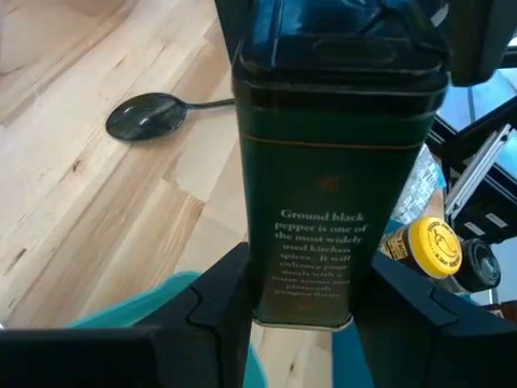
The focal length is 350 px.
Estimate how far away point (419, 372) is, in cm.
6.3
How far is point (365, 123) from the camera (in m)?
0.05
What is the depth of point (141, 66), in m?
0.34
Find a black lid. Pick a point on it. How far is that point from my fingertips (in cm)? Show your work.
Where the fingertips would meet: pixel (303, 258), depth ≈ 11.0 cm
Black lid: pixel (308, 64), depth ≈ 4.9 cm
Forward = object depth - fingertip depth = 4.9 - 11.0 = -6.1 cm
Right of the fingertips ≈ -0.5 cm
Down from the fingertips ≈ -3.8 cm
Distance = sqrt(forward^2 + right^2 + down^2) = sqrt((-6.1)^2 + (-0.5)^2 + (-3.8)^2) = 7.2 cm
